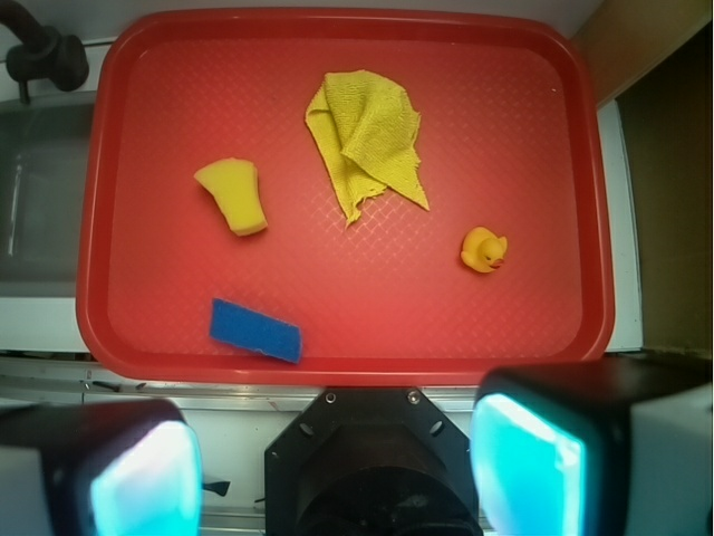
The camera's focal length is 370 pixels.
Operator: Please tell me the depth of the red tray at <536, 135> as seen from the camera. A rough figure will do.
Robot: 296 mm
Operator: What's the 3D distance the red tray at <536, 135> to the yellow wedge sponge at <235, 192>? A rough figure will do.
Robot: 246 mm
Operator: If I'm looking through this camera, how far away is the yellow duck at <484, 250>? A rough figure will do.
Robot: 263 mm
Operator: What is the distance between the dark faucet at <44, 56> and the blue sponge at <257, 328>, measured point to point? A rough figure will do.
Robot: 280 mm
Operator: If I drew a straight line from pixel <406, 316> to the yellow duck at <484, 250>, how long would it be? A rough figure will do.
Robot: 75 mm
Operator: Depth reading at the dark faucet at <44, 56>? A rough figure will do.
Robot: 267 mm
Operator: distance camera pixel <507, 217>
A rough figure will do.
Robot: 290 mm
Operator: i need the depth for the blue sponge at <257, 328>
A rough figure will do.
Robot: 263 mm
